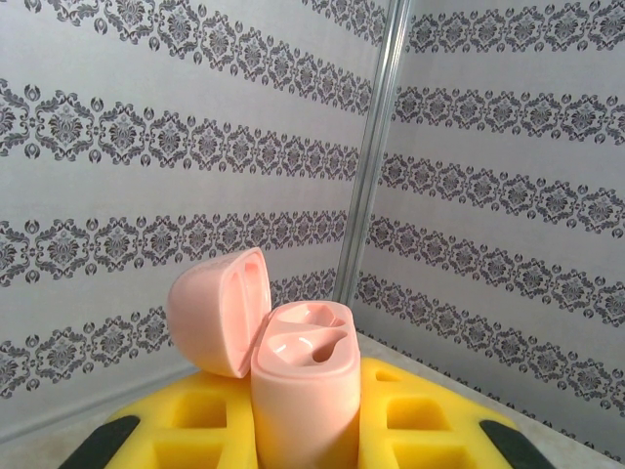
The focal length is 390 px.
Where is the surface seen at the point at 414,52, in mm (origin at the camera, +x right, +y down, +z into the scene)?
(215, -367, 755)

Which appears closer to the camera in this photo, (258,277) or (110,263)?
(258,277)

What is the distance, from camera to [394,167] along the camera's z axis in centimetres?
80.4

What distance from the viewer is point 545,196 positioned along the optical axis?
633 millimetres

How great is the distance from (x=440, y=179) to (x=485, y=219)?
113 mm

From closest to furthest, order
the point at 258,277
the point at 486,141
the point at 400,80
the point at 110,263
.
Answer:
the point at 258,277 < the point at 110,263 < the point at 486,141 < the point at 400,80

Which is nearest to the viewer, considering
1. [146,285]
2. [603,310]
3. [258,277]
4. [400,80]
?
[258,277]

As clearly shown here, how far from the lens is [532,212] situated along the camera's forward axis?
0.647 metres

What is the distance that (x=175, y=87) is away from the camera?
0.476 metres

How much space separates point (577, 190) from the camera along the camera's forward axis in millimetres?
604

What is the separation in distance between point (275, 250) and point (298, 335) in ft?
2.050

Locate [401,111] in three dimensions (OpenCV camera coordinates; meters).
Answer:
(0.196, -0.257, 0.783)

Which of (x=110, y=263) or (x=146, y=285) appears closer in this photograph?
(x=110, y=263)

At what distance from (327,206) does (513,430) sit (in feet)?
2.402

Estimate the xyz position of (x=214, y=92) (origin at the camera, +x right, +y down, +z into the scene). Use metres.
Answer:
(-0.124, -0.197, 0.520)

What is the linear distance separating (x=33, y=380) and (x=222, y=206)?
0.318 m

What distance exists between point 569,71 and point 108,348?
2.602 feet

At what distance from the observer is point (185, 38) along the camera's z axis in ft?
1.538

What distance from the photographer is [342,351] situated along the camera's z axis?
7.2 centimetres

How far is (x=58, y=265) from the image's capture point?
1.404 feet

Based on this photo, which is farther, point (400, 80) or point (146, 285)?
point (400, 80)

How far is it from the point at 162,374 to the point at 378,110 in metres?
0.632

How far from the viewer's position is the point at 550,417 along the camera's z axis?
652 millimetres
